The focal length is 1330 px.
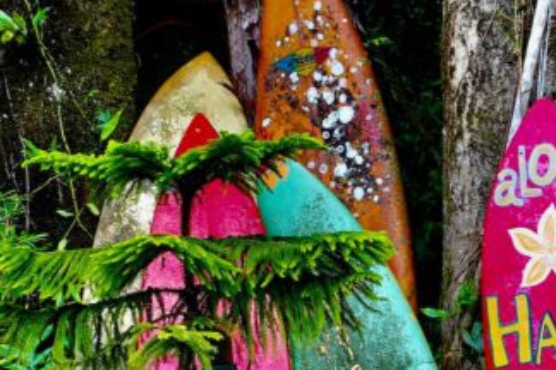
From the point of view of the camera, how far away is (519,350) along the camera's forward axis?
10.4ft

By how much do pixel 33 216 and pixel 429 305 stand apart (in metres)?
1.25

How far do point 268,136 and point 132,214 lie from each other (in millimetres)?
455

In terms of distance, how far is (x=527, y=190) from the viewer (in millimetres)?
3221

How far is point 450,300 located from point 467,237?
0.17m

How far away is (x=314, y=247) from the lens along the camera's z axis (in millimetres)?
2585

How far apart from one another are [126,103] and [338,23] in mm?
640

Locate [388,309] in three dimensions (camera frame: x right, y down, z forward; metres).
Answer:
(0.28, 0.31, 3.31)

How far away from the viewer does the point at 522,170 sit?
10.6 feet

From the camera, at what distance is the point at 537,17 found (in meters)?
3.40

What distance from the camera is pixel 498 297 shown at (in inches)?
126

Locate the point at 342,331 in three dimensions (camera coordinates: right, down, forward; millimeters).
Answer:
(144, 329, 2978)

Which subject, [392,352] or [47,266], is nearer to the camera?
[47,266]

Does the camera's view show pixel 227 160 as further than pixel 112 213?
No

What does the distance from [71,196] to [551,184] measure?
4.31ft

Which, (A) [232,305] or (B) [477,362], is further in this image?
(B) [477,362]

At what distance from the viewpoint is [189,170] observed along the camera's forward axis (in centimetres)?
272

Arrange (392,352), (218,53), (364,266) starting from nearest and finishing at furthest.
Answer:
(364,266)
(392,352)
(218,53)

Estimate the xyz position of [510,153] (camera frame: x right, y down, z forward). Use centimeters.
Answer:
(57, -8, 325)

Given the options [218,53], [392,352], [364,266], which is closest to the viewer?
[364,266]

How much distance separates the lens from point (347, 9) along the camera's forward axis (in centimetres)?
389

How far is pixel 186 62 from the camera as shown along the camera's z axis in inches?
164

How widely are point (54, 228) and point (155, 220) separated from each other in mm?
365
